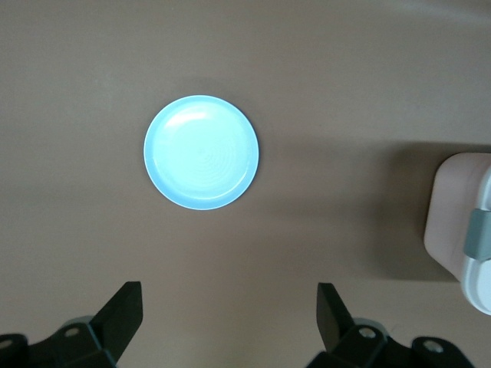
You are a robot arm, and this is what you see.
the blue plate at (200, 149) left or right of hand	left
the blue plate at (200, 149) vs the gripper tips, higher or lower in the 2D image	higher
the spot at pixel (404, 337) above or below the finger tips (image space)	below
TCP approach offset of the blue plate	0.337 m
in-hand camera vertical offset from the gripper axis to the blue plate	0.096 m up
